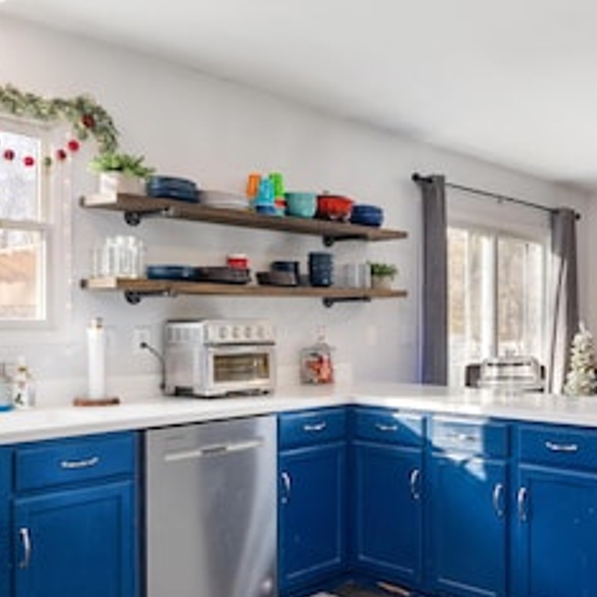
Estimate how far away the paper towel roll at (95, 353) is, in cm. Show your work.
Edge pixels: (96, 317), (96, 400)
True span: about 34.8 cm
Span in pixels = 400 - 317 = 83 px
Focal length: about 800 px
Distance = focal length * true span / span in pixels = 800 * 34.8 / 83 = 335.4 cm
